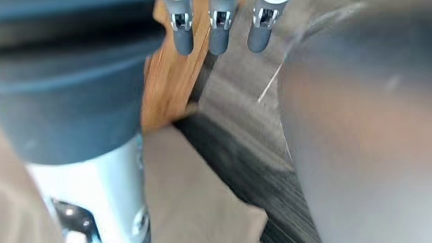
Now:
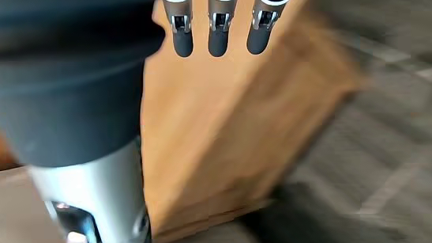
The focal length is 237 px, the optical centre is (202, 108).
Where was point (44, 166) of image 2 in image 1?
on the gripper
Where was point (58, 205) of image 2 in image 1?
on the gripper
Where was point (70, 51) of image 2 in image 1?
on the gripper
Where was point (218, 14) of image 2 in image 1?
on the gripper
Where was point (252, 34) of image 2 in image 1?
on the gripper
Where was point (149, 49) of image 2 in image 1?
on the gripper
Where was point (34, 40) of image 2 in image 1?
on the gripper
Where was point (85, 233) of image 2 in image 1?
on the gripper
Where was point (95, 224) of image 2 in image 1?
on the gripper
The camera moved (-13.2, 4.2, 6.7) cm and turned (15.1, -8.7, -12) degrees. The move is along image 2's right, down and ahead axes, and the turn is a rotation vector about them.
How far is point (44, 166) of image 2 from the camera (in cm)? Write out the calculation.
In image 1: it moves with the camera, so can't triangulate
Depth by eye ~ 7.7 cm
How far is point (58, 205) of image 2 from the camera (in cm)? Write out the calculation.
In image 1: it moves with the camera, so can't triangulate
Depth by eye ~ 7.8 cm
